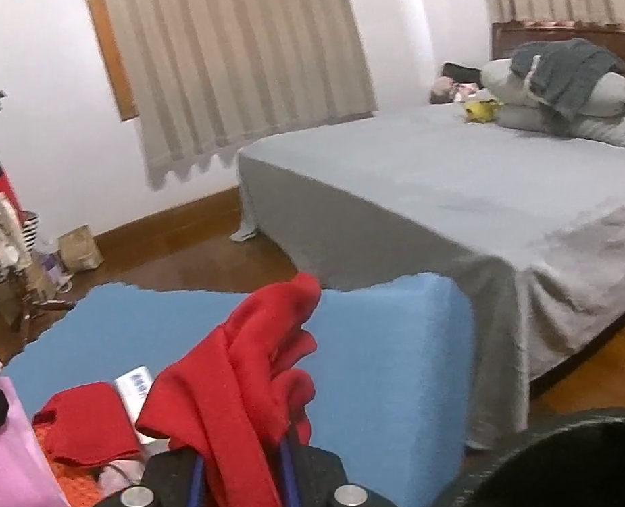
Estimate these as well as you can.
the point at [481, 447] distance from lens	0.8 metres.
lens-to-point at [463, 72] distance	2.8 metres.
d(the point at [481, 447], the point at [188, 250])	1.8 metres.
camera range to the point at [365, 148]	1.5 metres.
depth reading for the point at [379, 385]	0.4 metres.
